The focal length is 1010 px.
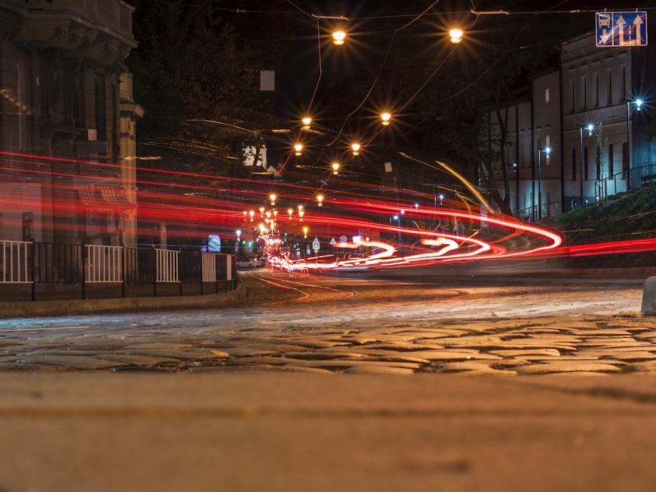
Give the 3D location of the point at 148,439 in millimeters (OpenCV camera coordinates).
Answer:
(-686, 742, 3877)

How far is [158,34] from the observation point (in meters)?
44.6

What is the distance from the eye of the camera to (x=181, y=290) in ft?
89.2

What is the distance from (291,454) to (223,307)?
1995 cm

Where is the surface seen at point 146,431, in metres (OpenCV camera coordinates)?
(-0.73, 0.74, 4.06)

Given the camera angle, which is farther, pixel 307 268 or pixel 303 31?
pixel 307 268

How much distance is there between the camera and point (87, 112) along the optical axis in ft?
121

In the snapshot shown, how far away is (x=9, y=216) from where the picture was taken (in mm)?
31193

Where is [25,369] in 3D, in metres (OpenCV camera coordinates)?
(-2.73, 1.11, 9.16)

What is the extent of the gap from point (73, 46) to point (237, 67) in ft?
39.3

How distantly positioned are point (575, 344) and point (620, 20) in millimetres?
17490

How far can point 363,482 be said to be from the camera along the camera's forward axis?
10.6 feet

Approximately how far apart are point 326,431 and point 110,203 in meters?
35.4

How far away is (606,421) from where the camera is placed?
434 centimetres

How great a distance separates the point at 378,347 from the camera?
10777mm

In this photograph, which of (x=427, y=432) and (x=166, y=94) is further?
(x=166, y=94)

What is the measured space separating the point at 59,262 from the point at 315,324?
9431mm

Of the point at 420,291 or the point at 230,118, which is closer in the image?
the point at 420,291

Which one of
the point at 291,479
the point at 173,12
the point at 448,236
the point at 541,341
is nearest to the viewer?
the point at 291,479

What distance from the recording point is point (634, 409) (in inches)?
183

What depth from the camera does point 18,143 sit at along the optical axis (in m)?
30.7

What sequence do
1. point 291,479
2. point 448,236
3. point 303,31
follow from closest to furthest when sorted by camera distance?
point 291,479 < point 303,31 < point 448,236

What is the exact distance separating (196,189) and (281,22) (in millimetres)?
9393
